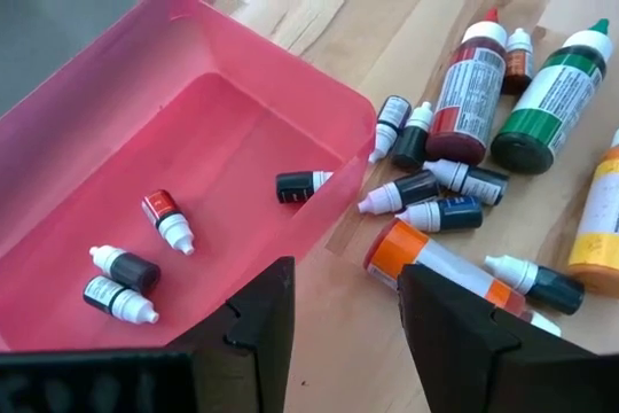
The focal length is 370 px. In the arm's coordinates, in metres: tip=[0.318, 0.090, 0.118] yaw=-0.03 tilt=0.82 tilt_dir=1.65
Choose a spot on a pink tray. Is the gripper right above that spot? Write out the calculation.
Pink tray: pixel (16, 172)
Going straight down, the gripper lands at: (358, 332)
Error right in the picture ≈ -0.232 m
Error up in the picture ≈ 0.106 m
Picture right, in the arm's axes = (cos(yaw), sin(yaw)) = (cos(-0.03), sin(-0.03)) = (1.000, -0.030)
Picture up, in the arm's axes = (-sin(yaw), cos(yaw)) = (0.030, 1.000)
Move = error right · picture right + error up · picture up = -0.232 · (1.000, -0.030) + 0.106 · (0.030, 1.000) = (-0.229, 0.113) m
New position = tip + move = (0.318, 0.090) + (-0.229, 0.113) = (0.089, 0.203) m
Length of the move = √((-0.229)² + 0.113²) = 0.255 m
Lined up (within 0.02 m)? 0.255 ≥ 0.02, so no
